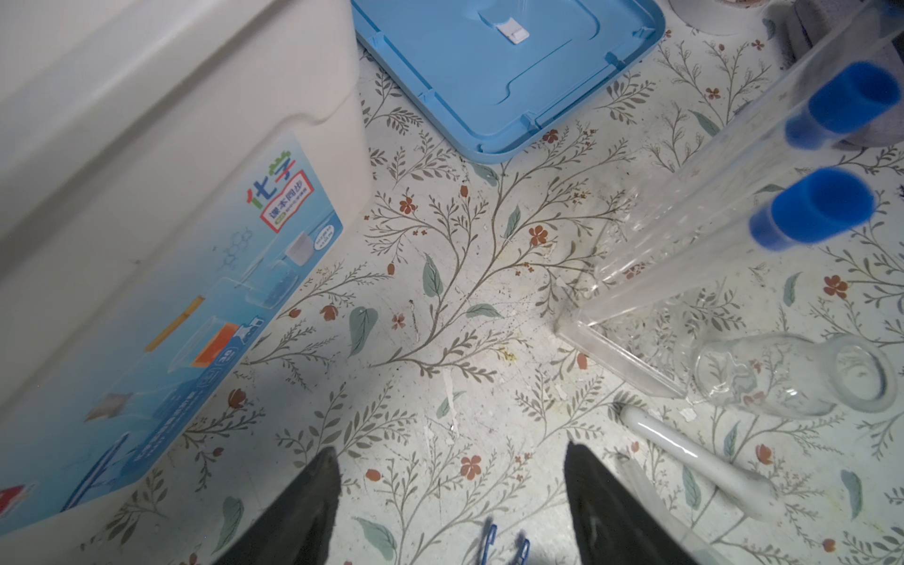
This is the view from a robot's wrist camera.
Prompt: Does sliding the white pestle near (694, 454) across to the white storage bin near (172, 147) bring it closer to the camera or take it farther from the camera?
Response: closer

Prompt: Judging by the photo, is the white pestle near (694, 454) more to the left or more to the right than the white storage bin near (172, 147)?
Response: right

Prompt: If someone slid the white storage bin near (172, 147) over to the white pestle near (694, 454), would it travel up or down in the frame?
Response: down

